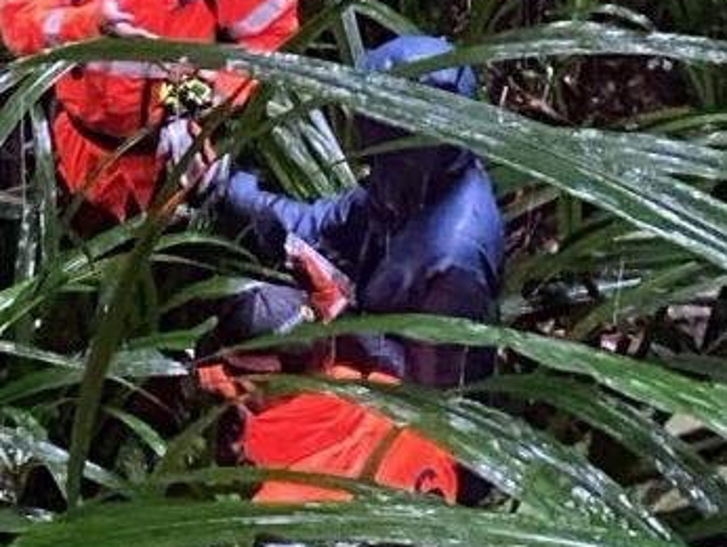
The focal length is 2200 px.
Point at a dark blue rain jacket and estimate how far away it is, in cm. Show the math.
Position in the image: (396, 230)
Endpoints: (362, 62), (459, 381)
Span in pixels = sqrt((459 - 362)^2 + (381 - 62)^2) = 333 px
Actual span ≈ 66.1 cm
Depth = focal length * actual span / span in pixels = 2200 * 66.1 / 333 = 436.7 cm
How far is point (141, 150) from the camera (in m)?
5.300
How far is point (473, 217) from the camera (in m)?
4.297
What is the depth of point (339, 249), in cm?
463.0
